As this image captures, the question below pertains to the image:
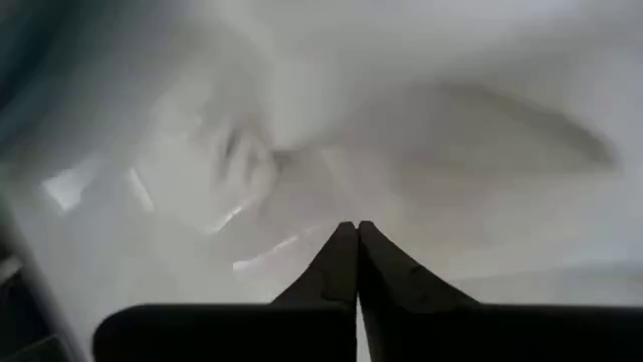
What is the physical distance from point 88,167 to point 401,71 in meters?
0.210

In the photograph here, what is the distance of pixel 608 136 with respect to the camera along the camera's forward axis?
0.098 m

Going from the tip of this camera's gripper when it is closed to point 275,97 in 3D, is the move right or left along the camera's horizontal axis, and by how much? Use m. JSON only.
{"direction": "left", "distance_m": 0.032}

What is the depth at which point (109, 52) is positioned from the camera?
0.182 meters

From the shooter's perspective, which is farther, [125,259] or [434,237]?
[125,259]

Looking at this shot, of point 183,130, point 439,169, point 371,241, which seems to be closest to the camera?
point 371,241

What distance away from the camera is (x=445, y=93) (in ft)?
0.373

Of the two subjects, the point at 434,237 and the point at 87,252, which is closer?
the point at 434,237

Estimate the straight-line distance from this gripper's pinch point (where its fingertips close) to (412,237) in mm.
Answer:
34

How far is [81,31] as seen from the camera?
0.615 feet

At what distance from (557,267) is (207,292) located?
0.175 m

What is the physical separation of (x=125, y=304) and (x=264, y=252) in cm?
14.2

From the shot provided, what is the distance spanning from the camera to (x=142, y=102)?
0.180 m

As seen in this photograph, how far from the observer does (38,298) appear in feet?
0.910

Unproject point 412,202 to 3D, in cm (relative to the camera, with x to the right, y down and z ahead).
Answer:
(3.4, 0.8, 12.9)

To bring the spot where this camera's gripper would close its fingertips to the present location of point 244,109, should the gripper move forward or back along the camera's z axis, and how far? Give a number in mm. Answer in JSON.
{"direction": "forward", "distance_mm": 43}

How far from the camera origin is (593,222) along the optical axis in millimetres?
104

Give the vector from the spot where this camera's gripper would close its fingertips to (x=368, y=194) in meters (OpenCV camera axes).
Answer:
(0.007, -0.014, 0.027)

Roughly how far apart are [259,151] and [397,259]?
3.82 inches

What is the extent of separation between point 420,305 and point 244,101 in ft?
0.405

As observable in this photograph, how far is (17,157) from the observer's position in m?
0.250

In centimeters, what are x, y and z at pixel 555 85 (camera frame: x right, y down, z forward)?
(7.1, -3.0, 10.0)

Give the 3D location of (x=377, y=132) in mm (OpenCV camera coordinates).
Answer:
(20, -20, 128)

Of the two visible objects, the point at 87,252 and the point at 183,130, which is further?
the point at 87,252

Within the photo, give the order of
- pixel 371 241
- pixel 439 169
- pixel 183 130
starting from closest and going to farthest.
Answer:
pixel 371 241 < pixel 439 169 < pixel 183 130

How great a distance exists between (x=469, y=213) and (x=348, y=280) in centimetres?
7.3

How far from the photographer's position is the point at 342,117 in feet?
0.433
